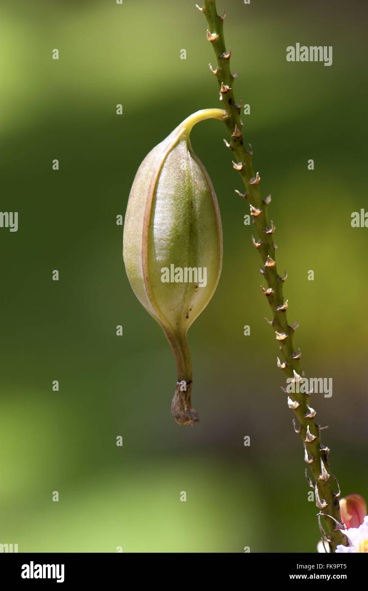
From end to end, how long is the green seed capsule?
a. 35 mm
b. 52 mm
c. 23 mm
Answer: b. 52 mm
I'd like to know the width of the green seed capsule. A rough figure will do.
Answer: 17 mm.
